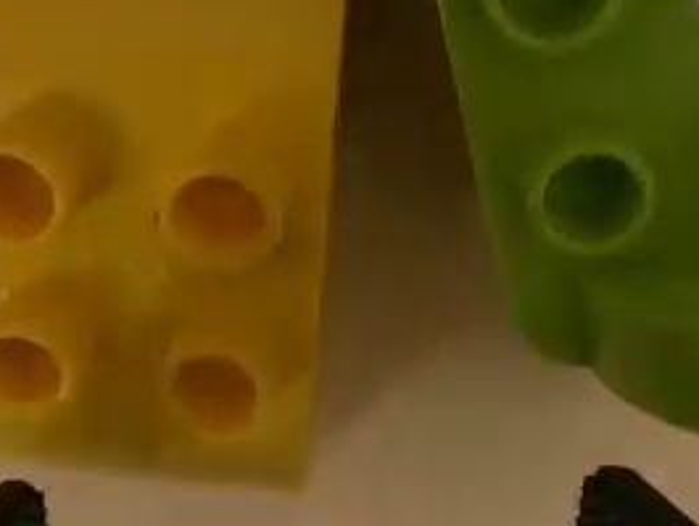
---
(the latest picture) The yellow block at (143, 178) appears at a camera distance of 0.081 m.
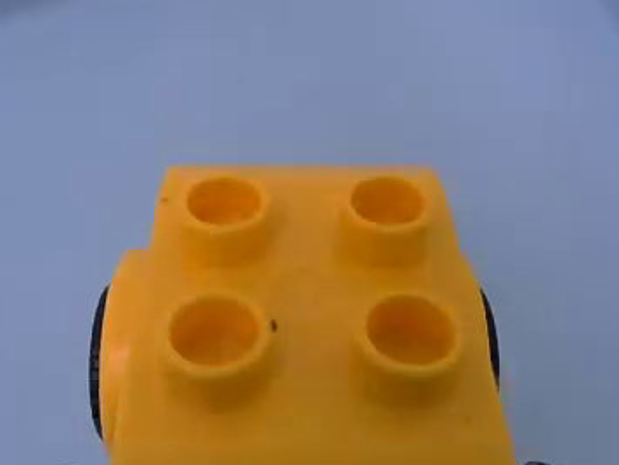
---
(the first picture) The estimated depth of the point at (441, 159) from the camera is 0.105 m.
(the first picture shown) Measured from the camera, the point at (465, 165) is 0.105 m away.
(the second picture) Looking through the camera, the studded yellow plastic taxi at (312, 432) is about 0.060 m away.
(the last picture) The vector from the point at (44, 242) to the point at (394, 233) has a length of 0.151 m.
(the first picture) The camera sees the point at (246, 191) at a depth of 0.083 m.
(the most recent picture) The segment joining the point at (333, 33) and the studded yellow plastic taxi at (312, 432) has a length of 0.185 m.
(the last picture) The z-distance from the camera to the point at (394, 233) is 0.075 m.
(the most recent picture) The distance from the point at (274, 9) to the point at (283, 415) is 0.190 m.
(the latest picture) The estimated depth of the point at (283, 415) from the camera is 0.062 m.
